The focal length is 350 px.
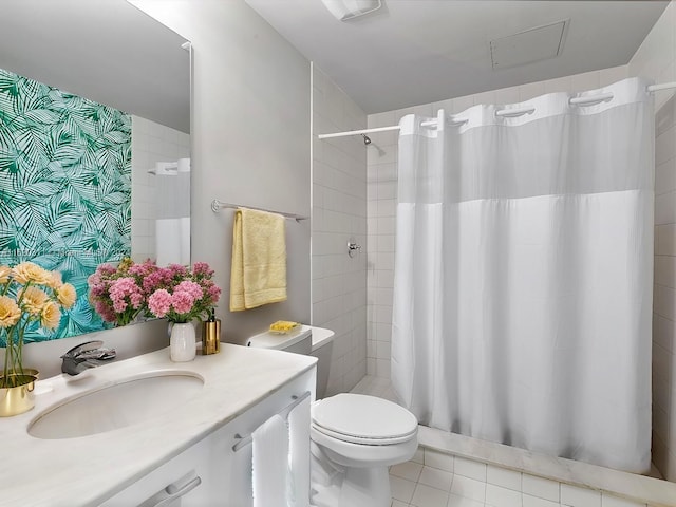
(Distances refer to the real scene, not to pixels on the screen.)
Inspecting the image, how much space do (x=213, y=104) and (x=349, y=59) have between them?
986 millimetres

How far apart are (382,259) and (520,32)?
168 centimetres

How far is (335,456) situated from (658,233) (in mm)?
1825

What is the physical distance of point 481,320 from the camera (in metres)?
1.79

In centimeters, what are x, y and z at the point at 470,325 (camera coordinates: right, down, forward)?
(69, 38, 184)

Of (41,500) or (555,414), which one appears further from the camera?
(555,414)

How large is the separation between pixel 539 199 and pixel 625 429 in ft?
3.56

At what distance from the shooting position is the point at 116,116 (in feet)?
3.51

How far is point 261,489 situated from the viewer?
0.85 meters

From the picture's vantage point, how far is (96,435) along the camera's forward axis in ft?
2.16

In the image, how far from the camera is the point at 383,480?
1385 millimetres

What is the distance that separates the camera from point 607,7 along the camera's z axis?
126cm

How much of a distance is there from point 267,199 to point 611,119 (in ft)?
5.25

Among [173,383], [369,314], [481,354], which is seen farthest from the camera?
[369,314]

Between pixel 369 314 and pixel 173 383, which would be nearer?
pixel 173 383

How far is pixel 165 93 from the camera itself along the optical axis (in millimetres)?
1229

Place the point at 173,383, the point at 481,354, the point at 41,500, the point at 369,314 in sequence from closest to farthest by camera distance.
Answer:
the point at 41,500, the point at 173,383, the point at 481,354, the point at 369,314

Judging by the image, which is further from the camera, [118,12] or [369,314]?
[369,314]

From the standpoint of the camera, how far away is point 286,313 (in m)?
1.86

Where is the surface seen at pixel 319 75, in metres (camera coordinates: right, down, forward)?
(-0.11, -1.10, 2.16)

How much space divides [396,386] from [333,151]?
150 cm

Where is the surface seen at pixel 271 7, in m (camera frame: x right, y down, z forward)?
(-0.30, -1.12, 1.61)

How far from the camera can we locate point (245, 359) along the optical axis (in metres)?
1.09
